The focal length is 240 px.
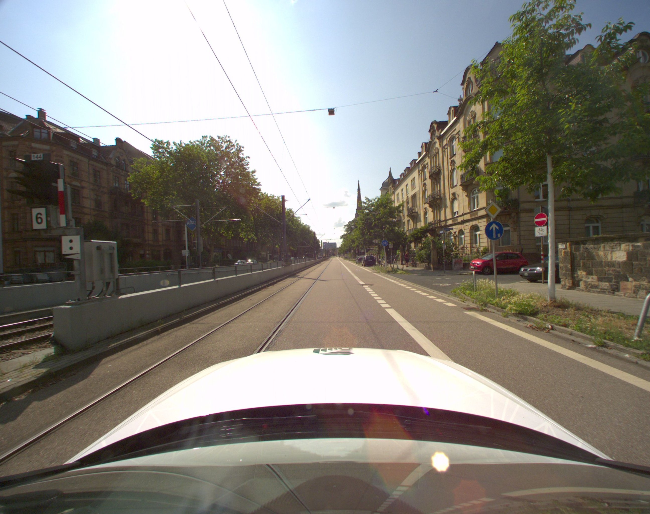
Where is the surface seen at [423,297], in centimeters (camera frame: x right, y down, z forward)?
(337, 149, 869)

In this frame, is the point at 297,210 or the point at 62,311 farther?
the point at 297,210

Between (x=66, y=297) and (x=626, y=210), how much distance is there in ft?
126

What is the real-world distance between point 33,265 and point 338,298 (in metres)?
36.8

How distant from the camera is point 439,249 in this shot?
22264 millimetres

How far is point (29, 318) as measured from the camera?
8971 mm

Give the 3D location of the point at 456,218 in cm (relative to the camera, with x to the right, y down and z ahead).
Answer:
(1488, -431, 2850)

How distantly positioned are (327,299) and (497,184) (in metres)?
6.34

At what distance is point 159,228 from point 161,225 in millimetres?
1057

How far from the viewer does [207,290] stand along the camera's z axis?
812cm

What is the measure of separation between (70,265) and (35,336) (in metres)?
27.4

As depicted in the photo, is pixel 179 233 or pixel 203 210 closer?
pixel 203 210

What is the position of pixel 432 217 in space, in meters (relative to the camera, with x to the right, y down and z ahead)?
(14.81, -5.45, 34.98)

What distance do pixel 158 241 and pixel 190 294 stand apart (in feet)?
152

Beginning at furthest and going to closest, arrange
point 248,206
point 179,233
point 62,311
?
point 179,233 > point 248,206 > point 62,311

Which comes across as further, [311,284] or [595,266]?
[311,284]

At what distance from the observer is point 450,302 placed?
775cm

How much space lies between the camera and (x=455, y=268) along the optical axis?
2065 centimetres

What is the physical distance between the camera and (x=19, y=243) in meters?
26.8

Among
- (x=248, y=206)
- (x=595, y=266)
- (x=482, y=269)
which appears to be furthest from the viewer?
(x=248, y=206)

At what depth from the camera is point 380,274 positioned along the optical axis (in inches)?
806

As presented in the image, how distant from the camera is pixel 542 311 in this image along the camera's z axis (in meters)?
5.53

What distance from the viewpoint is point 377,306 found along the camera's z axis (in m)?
7.31
